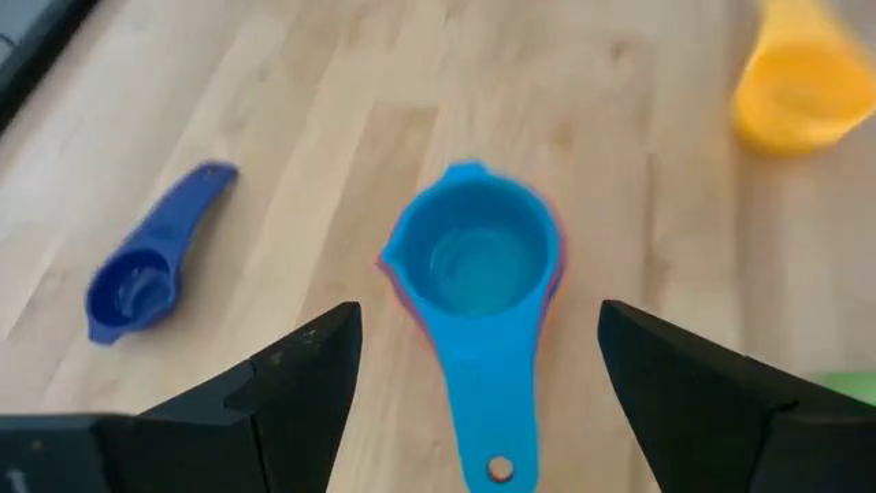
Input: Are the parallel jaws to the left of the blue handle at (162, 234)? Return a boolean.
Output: false
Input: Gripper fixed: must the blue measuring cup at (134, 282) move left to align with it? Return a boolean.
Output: false
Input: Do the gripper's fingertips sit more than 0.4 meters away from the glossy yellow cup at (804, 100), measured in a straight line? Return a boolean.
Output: false
